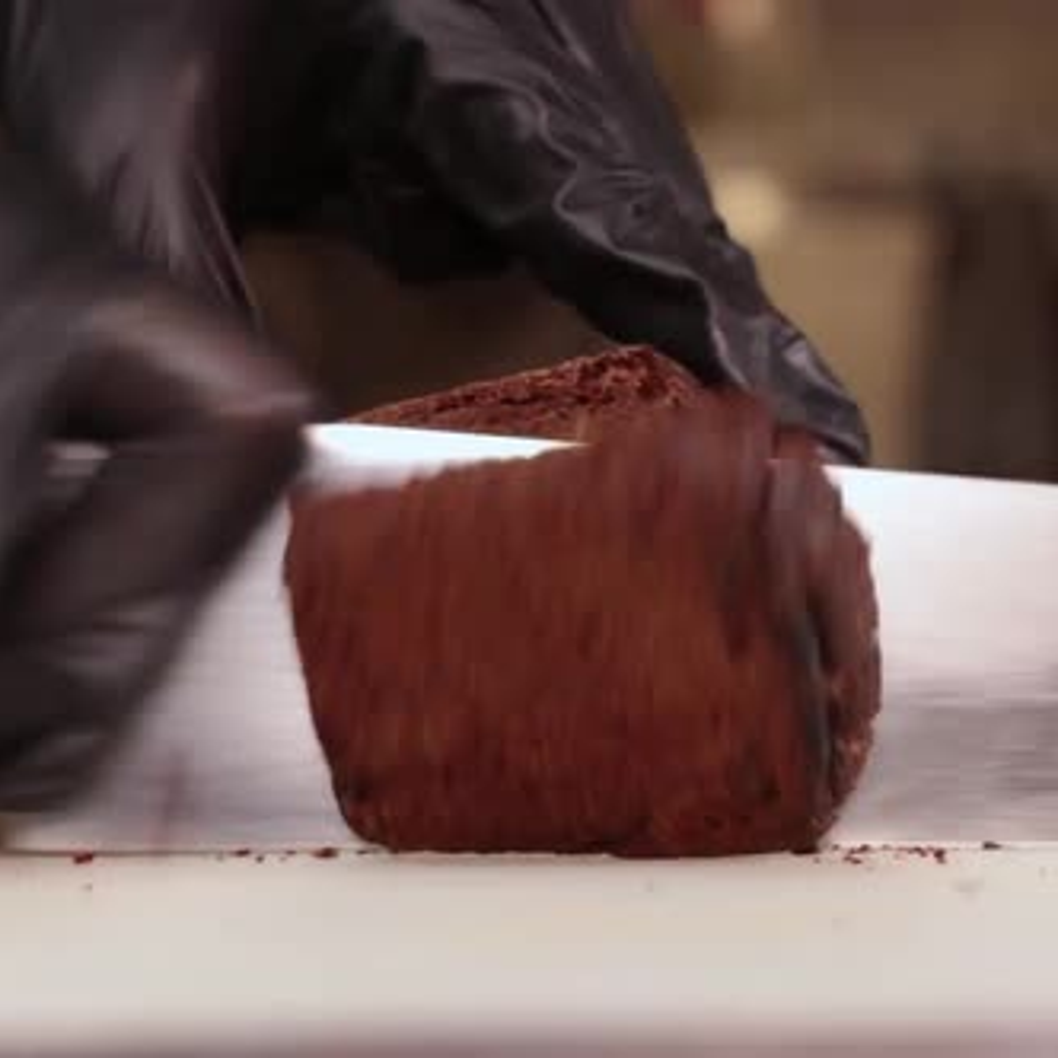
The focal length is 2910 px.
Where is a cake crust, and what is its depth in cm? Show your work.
Position in the image: (591, 629)
Edge pixels: (297, 629), (871, 623)
Size in the image = √((871 − 297)² + (629 − 623)²) = 574 px
Real size ≈ 7.5 cm
Depth = focal length × real size / size in the image = 2910 × 7.5 / 574 = 38.0 cm
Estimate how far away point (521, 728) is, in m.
0.380
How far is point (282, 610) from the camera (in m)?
0.391
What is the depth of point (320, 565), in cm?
38.6
